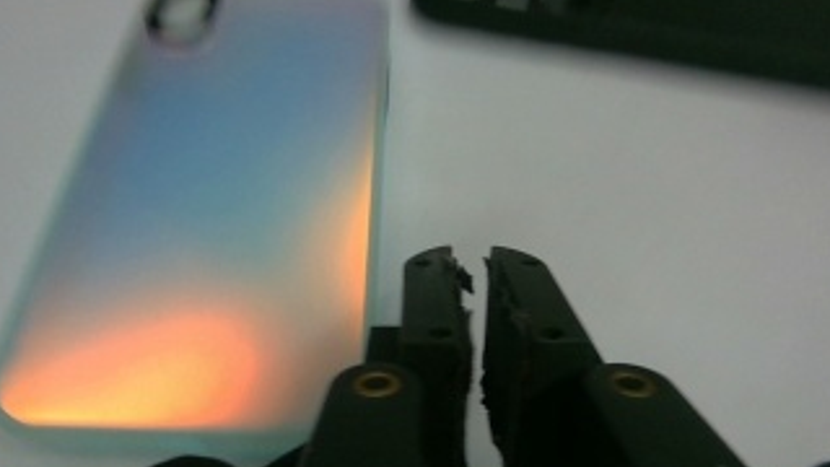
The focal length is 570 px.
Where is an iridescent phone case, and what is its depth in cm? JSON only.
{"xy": [185, 333], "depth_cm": 12.3}
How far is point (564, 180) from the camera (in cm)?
15.8
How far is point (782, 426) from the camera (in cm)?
12.6
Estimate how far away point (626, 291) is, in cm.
14.1
